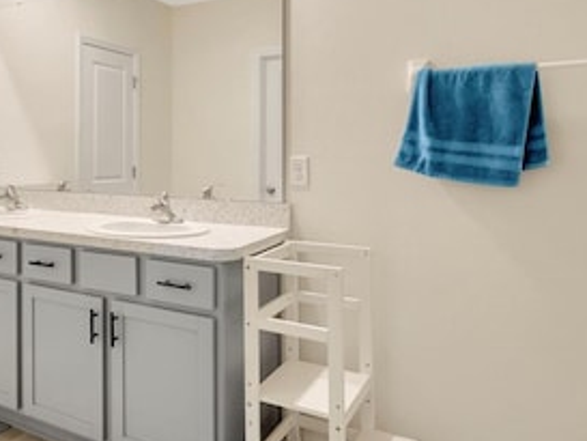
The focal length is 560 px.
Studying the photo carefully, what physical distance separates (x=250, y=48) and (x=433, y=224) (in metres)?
0.96

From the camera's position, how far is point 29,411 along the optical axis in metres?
2.22

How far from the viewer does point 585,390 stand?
2.07 meters

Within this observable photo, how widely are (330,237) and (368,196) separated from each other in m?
0.21

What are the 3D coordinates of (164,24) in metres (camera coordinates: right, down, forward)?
(-0.58, -0.88, 2.38)

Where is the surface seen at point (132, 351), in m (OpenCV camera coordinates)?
(-0.59, 0.46, 2.00)

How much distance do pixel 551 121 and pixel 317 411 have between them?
116 cm

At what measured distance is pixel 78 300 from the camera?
2.05m

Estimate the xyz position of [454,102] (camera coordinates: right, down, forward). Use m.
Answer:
(0.51, -0.40, 2.00)

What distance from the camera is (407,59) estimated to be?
2099 millimetres

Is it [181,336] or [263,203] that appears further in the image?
[263,203]

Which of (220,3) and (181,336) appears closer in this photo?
(181,336)

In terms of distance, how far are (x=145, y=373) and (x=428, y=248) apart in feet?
3.55

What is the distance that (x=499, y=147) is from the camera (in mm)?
1958

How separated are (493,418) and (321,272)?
0.85 metres

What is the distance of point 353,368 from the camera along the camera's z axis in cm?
227

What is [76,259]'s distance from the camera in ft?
6.71

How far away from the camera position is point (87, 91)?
8.36 feet

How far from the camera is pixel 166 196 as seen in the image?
7.93 feet

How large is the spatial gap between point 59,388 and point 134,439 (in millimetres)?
374
